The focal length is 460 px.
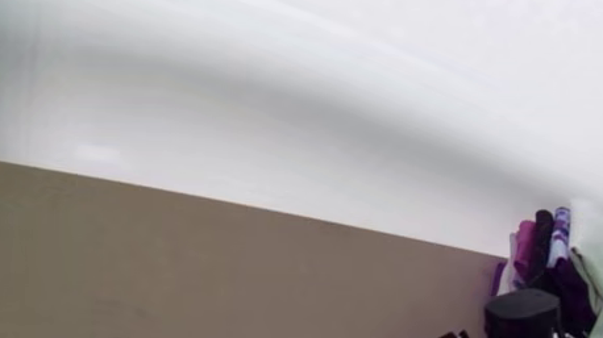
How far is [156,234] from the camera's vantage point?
45.7 centimetres

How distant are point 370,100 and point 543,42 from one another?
0.242 meters

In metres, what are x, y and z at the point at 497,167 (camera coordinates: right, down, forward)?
(0.320, -0.011, 0.698)

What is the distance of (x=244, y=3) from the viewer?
1.371 ft

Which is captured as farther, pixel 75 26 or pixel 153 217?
pixel 153 217

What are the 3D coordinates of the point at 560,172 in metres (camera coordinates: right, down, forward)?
(0.482, -0.009, 0.749)

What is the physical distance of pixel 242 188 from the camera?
623mm

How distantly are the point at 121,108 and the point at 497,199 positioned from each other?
62.4 centimetres

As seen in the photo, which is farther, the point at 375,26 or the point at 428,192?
the point at 428,192

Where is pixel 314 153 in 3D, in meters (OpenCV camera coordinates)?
(0.017, -0.021, 0.601)

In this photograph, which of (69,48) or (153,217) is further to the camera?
(153,217)

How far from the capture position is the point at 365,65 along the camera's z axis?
0.504 metres

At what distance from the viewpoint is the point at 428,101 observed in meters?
0.562

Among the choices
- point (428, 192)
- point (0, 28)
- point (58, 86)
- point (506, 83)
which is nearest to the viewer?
point (0, 28)

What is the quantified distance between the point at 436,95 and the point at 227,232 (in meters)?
0.310

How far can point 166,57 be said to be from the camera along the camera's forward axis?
0.448 meters

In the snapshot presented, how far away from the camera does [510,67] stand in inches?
21.08

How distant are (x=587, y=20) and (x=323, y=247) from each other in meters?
0.461

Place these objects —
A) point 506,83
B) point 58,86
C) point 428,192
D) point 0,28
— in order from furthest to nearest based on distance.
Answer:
point 428,192 > point 506,83 > point 58,86 > point 0,28

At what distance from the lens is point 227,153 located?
571 millimetres

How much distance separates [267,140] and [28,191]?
0.291 meters

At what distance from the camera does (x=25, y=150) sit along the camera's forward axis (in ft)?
1.621

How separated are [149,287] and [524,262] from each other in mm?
505
